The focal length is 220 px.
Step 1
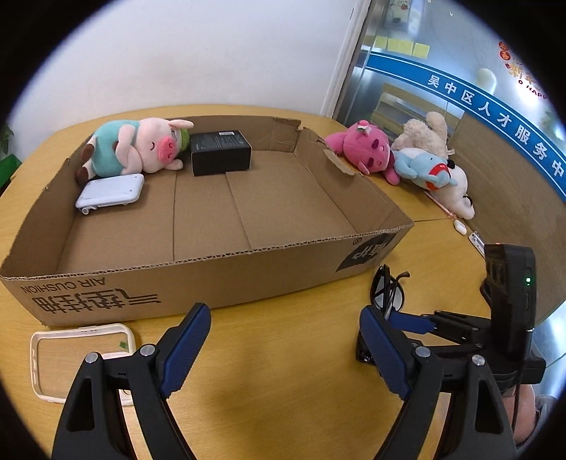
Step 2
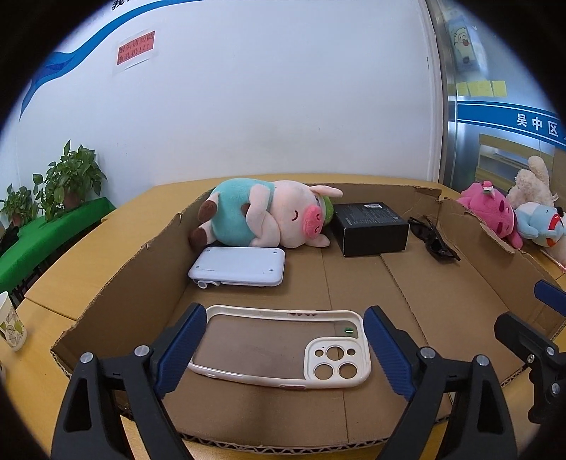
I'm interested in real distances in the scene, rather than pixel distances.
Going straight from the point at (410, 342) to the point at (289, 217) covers 22 cm.
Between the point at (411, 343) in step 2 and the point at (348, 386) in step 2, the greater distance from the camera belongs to the point at (348, 386) in step 2.
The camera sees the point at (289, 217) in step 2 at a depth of 27 cm.
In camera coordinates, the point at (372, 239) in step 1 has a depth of 19 cm.
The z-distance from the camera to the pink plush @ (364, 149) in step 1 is 46 cm.
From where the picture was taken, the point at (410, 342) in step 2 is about 7 cm away.
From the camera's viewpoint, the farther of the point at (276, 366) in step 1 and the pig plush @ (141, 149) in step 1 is the pig plush @ (141, 149) in step 1.
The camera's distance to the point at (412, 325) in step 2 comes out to 18 cm.
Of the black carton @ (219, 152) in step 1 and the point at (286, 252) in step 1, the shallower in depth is the point at (286, 252) in step 1.
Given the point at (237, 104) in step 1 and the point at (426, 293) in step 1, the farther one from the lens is the point at (237, 104) in step 1.
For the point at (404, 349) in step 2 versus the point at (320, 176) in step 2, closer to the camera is the point at (404, 349) in step 2.
